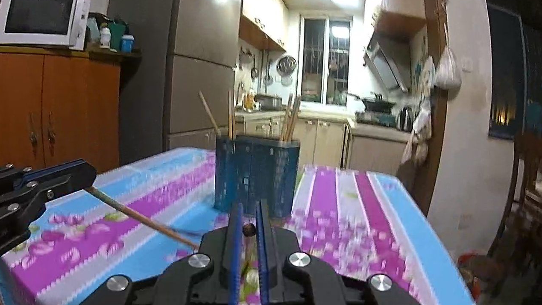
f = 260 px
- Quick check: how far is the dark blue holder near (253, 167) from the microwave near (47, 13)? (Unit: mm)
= 925
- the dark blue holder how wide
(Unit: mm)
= 143
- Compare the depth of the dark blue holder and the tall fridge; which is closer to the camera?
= dark blue holder
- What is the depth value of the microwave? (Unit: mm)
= 644
